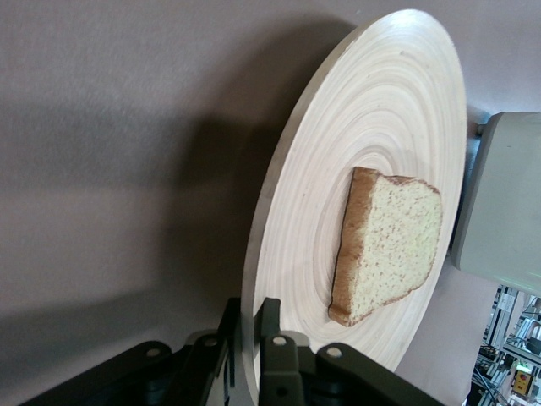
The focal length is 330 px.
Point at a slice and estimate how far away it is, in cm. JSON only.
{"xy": [391, 226], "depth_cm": 24.5}
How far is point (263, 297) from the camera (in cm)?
14.4
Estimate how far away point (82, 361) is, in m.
0.136
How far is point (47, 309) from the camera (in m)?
0.122
